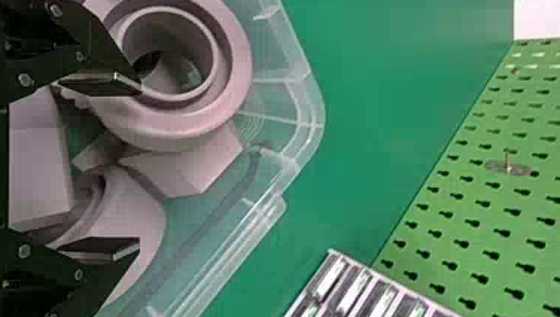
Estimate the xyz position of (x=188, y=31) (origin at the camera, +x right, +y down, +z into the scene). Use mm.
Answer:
(-57, -79, 202)

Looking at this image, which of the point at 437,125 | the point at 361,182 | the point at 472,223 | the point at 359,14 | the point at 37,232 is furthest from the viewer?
the point at 437,125

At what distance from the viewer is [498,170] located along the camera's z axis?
0.66 metres

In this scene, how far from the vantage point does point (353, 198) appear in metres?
0.55

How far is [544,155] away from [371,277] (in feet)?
1.55

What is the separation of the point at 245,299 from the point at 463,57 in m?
0.69

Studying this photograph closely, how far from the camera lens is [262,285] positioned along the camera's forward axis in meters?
0.44

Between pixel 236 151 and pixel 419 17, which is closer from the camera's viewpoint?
pixel 236 151

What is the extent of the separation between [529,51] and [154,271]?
105.4cm

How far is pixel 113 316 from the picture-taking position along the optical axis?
21.0cm

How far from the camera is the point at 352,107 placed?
501 mm

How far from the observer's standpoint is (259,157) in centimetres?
26.0

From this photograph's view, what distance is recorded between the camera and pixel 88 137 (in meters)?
0.26

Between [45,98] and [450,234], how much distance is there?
0.66 m

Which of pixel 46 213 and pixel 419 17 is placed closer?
pixel 46 213

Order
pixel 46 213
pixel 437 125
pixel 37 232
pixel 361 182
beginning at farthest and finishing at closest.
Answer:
pixel 437 125, pixel 361 182, pixel 37 232, pixel 46 213

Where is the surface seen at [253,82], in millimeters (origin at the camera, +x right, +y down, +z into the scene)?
(-21, -62, 265)

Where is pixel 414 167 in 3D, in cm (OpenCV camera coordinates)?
(28.3, 1.9, 67.5)

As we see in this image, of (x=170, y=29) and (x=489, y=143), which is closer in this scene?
(x=170, y=29)

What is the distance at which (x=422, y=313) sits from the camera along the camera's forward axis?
1.314ft

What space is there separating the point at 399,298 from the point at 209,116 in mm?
378

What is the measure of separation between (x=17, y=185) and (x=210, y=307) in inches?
11.24

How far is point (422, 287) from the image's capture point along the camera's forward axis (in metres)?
0.57
